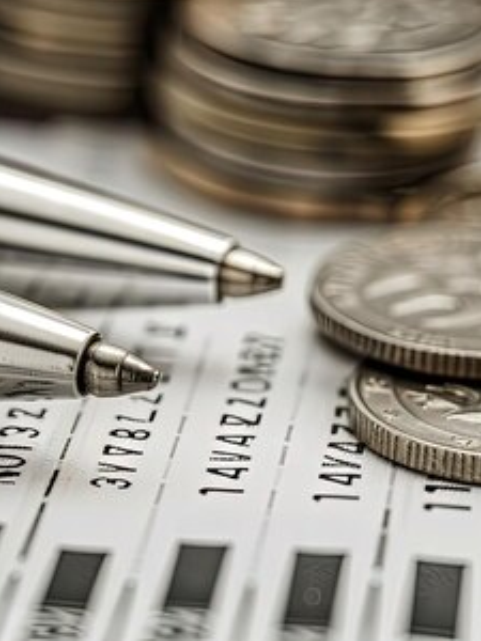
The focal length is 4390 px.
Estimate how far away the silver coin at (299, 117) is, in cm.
32.8
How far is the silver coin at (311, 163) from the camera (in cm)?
32.8
